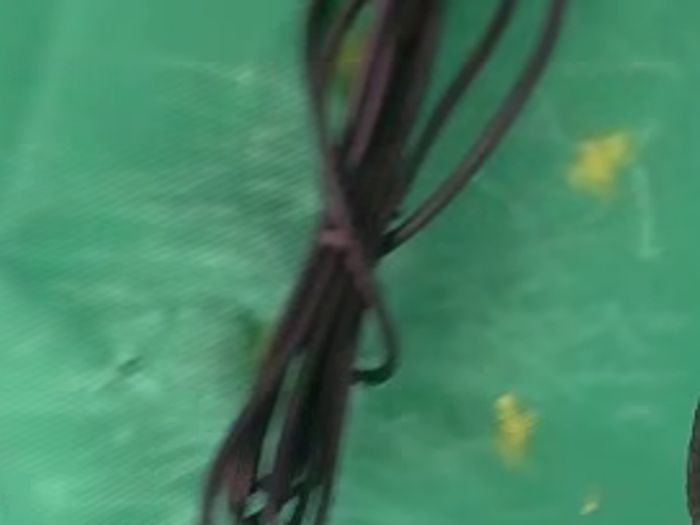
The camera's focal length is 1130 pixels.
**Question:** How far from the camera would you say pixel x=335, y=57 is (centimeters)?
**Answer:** 23.3 centimeters

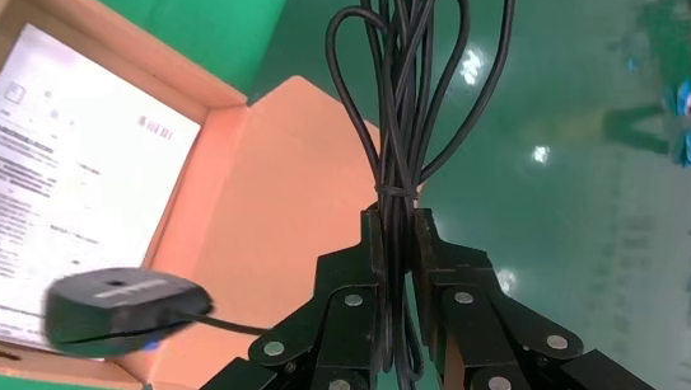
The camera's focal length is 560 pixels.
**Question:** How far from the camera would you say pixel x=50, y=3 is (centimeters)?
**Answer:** 38.3 centimeters

